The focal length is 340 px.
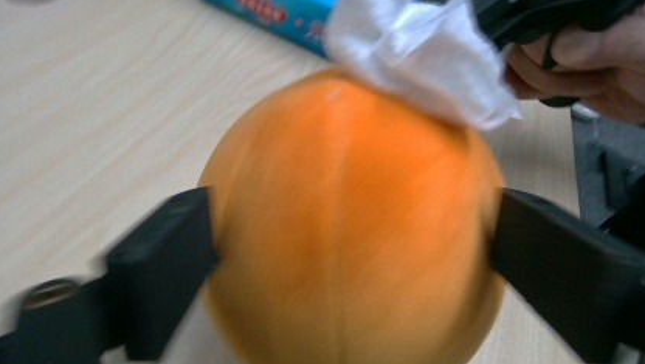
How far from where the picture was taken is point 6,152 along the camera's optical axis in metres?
0.21

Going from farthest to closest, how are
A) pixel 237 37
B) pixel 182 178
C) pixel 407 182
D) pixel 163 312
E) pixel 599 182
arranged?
1. pixel 599 182
2. pixel 237 37
3. pixel 182 178
4. pixel 407 182
5. pixel 163 312

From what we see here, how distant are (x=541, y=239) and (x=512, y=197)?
1.4cm

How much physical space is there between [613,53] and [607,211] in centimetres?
122.5

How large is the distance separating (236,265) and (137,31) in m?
0.31

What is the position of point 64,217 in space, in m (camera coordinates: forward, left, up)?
(0.185, 0.143, -0.020)

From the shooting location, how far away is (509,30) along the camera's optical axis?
0.12 m

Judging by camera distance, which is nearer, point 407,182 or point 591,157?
point 407,182

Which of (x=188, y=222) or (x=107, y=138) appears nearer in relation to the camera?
(x=188, y=222)

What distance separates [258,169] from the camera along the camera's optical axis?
0.09 m

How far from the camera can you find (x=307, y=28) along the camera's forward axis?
290 millimetres

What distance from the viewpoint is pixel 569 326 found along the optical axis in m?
0.07

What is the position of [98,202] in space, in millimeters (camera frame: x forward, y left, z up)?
(193, 129, -12)

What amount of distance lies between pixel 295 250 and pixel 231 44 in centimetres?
27.7

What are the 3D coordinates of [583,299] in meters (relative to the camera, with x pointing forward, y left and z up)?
(0.064, -0.050, -0.023)

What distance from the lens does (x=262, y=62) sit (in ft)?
0.96

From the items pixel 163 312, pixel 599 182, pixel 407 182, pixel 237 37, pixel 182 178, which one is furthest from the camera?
pixel 599 182

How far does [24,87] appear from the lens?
0.25 metres

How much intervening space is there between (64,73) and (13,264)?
16.3 centimetres

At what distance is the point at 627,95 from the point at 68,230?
0.31 m

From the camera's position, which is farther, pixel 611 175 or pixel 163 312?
pixel 611 175

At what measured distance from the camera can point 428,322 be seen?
8.7 cm

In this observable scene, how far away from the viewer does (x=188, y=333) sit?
155 mm
